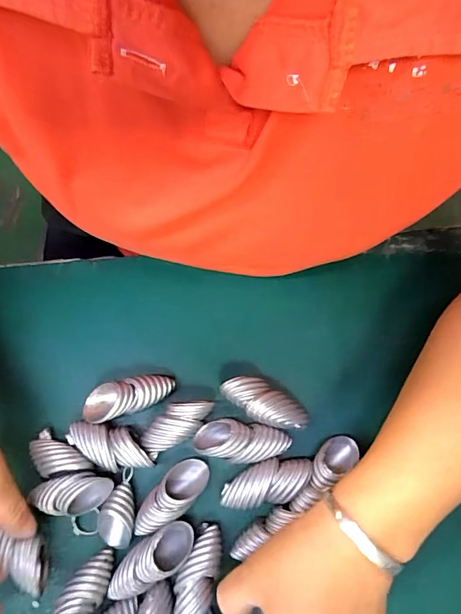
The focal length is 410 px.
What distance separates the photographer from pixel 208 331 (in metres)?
0.33

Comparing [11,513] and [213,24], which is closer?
[213,24]

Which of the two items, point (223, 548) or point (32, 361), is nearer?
point (223, 548)

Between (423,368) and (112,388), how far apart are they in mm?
214

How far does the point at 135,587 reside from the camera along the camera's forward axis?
26.4 centimetres

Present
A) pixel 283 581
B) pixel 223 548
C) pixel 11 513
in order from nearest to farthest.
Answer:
pixel 283 581 < pixel 11 513 < pixel 223 548

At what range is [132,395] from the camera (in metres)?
0.29

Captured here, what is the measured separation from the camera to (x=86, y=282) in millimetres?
335

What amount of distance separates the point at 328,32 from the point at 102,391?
258 mm

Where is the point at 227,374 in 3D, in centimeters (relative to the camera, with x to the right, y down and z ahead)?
(-0.3, 5.2, 31.6)

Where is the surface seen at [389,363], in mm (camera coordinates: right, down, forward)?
(122, 44, 314)

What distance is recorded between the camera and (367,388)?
30.8 centimetres

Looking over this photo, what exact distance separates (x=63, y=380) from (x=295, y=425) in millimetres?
181

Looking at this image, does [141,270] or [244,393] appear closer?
[244,393]

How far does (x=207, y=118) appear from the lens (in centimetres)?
20.3

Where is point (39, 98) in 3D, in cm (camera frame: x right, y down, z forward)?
(-9.2, -10.1, 19.7)

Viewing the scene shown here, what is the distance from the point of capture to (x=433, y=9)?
0.445 ft

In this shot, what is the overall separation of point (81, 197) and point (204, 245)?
84 millimetres

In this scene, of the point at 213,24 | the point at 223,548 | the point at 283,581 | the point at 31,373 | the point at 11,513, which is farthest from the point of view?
the point at 31,373

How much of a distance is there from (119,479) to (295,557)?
0.14 meters

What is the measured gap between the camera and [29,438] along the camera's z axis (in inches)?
11.91

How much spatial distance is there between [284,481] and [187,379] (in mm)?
103

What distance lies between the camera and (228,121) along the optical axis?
202mm
